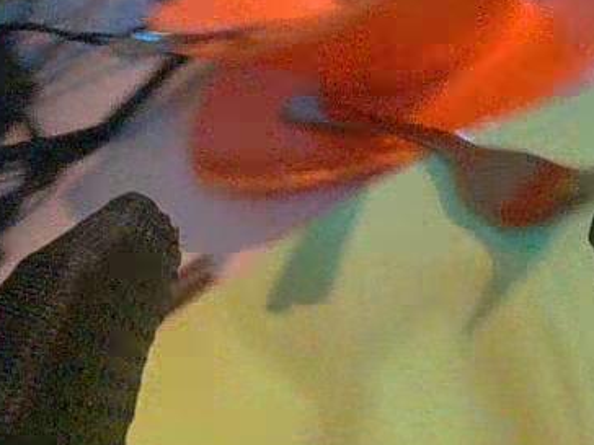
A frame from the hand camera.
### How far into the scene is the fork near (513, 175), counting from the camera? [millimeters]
177 millimeters.

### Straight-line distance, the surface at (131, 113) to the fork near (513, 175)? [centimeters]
27.1 centimeters.

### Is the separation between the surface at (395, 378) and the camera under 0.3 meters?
Yes.

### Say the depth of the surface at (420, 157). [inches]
8.4 inches.

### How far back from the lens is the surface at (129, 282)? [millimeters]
88 millimeters.

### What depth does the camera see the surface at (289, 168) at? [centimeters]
24.9 centimeters.

